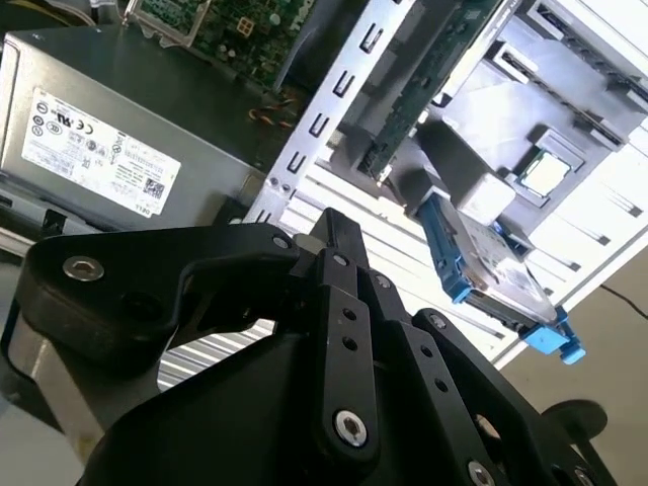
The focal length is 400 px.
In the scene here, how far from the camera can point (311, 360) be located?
7.8 centimetres

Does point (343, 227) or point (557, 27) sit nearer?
point (343, 227)

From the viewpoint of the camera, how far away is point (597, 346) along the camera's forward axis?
1637 mm

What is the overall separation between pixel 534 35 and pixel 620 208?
0.207 m

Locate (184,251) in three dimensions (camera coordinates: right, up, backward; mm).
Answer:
(-31, -2, -88)

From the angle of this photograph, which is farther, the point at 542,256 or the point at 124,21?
the point at 542,256

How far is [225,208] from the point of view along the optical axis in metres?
0.220

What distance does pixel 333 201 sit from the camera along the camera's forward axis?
403 mm

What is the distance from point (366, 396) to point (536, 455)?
0.038 meters

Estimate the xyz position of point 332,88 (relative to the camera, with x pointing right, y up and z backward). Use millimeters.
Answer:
(4, 70, -183)

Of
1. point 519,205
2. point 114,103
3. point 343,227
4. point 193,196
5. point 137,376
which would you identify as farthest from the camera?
point 519,205

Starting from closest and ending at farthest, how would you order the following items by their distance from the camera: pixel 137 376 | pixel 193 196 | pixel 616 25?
pixel 137 376
pixel 193 196
pixel 616 25

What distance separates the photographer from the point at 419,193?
35.8 cm

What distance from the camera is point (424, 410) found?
7.5 centimetres

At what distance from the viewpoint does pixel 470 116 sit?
34.9 cm

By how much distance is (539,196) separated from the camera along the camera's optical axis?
0.379m

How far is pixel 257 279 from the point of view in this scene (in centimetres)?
10.4

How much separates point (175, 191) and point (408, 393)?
0.187 m

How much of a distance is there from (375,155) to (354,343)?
0.254 metres

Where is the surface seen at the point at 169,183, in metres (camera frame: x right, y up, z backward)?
(-0.087, 0.033, -0.225)

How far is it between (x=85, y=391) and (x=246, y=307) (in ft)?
0.155

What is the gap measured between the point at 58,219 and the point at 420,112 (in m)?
0.237

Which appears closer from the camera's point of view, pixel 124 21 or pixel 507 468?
pixel 507 468
